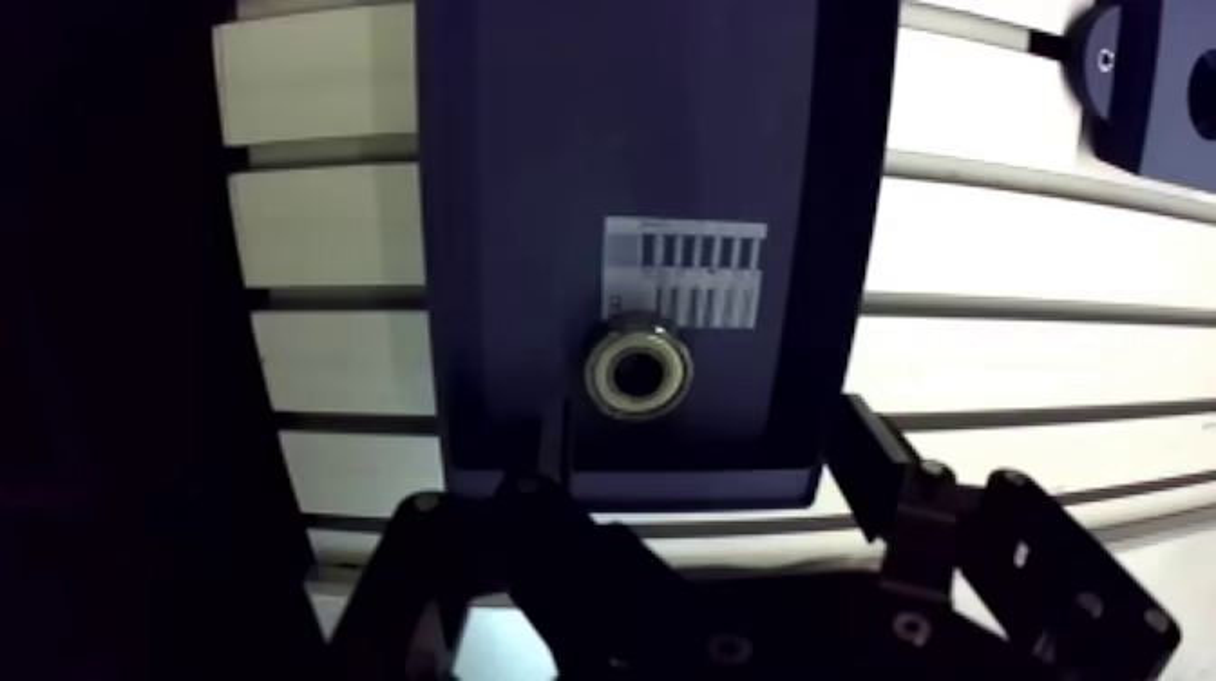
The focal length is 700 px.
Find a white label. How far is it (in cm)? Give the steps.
Location: (683, 272)
Edges: (600, 270), (760, 276)
Span in the image = sqrt((760 - 600)^2 + (276 - 270)^2) = 160 px
Physical span ≈ 5.0 cm
Distance = focal length * physical span / span in the image = 700 * 5.0 / 160 = 21.9 cm
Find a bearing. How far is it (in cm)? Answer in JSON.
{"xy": [637, 368], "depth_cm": 22.3}
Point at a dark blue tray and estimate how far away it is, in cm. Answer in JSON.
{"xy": [543, 180], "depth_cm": 20.0}
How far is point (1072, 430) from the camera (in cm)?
25.6
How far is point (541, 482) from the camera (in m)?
0.129
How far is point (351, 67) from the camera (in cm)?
18.9
